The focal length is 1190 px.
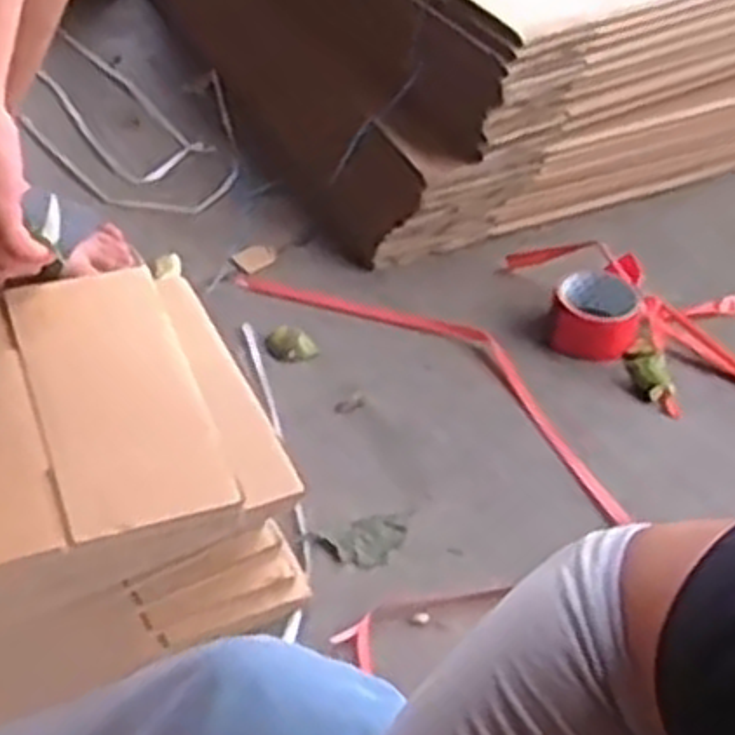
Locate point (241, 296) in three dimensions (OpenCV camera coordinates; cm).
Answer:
(-12.6, -7.0, 117.6)

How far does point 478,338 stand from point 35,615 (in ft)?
1.670

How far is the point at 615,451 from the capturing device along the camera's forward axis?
108.7 centimetres

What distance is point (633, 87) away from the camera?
47.31 inches

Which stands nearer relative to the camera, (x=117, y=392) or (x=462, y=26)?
(x=117, y=392)

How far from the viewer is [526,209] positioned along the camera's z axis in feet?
4.082

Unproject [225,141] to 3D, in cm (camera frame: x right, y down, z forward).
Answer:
(-16.3, -25.9, 135.3)

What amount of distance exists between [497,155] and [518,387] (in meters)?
0.228

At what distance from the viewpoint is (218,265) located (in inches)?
47.41

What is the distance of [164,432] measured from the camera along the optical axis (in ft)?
2.801

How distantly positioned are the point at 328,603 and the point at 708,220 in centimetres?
66.8

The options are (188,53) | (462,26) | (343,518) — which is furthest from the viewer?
(188,53)

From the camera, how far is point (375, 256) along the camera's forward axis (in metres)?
1.206

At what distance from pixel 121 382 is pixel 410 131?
42.7cm

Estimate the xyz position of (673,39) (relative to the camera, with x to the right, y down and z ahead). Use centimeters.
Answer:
(30.8, -33.1, 119.6)

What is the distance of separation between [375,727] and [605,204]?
0.891m

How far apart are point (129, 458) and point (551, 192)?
0.601 metres

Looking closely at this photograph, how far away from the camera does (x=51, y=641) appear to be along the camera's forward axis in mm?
849

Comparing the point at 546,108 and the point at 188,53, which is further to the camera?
the point at 188,53

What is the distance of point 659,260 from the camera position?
132.9cm

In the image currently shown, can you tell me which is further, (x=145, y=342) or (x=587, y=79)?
(x=587, y=79)

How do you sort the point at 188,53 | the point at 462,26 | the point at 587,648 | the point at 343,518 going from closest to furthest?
the point at 587,648 < the point at 343,518 < the point at 462,26 < the point at 188,53

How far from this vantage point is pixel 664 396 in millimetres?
1122
